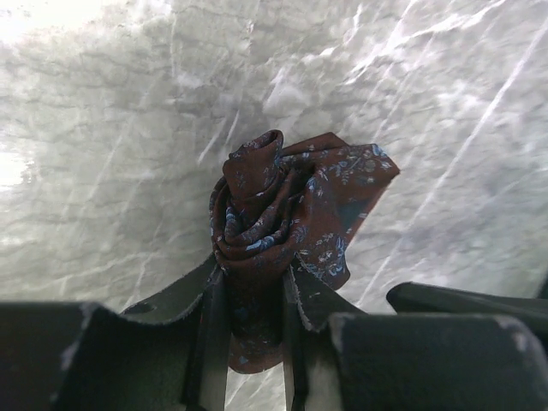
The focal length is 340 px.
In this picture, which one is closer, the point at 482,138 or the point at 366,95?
the point at 366,95

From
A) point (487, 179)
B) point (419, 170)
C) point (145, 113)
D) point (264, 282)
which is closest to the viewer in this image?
point (264, 282)

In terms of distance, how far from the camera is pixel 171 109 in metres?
0.144

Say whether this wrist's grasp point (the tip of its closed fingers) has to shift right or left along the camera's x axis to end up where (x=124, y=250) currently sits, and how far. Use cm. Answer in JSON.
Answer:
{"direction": "left", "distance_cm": 6.5}

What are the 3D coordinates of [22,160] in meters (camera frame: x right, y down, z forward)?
(-0.097, -0.018, 0.128)

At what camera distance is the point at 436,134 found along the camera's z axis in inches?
8.60

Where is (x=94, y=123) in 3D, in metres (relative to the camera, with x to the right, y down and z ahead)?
(-0.072, -0.034, 0.134)

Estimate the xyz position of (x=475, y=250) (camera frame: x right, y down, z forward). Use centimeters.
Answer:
(17.8, 3.8, 29.2)

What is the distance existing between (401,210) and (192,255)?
0.473 feet

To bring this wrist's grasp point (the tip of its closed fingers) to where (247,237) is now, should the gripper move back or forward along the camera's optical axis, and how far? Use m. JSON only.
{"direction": "back", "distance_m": 0.033}

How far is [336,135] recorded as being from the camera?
0.185 metres

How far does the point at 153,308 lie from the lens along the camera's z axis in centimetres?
7.5

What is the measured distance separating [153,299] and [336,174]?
110 mm

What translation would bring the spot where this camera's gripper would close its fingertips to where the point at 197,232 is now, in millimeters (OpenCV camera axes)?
(-33, -5, 22)

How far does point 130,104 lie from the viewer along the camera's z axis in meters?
0.137

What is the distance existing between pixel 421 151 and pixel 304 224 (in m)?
0.133

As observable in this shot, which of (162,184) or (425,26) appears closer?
(162,184)

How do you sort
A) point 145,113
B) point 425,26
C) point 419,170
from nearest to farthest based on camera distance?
point 145,113 < point 425,26 < point 419,170

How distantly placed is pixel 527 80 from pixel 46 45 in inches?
11.50

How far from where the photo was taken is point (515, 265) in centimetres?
33.7

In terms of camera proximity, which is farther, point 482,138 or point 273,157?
point 482,138

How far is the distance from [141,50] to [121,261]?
95 mm

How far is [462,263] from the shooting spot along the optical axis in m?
0.291

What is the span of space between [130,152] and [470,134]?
221 millimetres

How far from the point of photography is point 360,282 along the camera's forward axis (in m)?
0.241

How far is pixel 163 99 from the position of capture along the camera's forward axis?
0.141 m

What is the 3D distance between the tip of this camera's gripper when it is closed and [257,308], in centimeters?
3.5
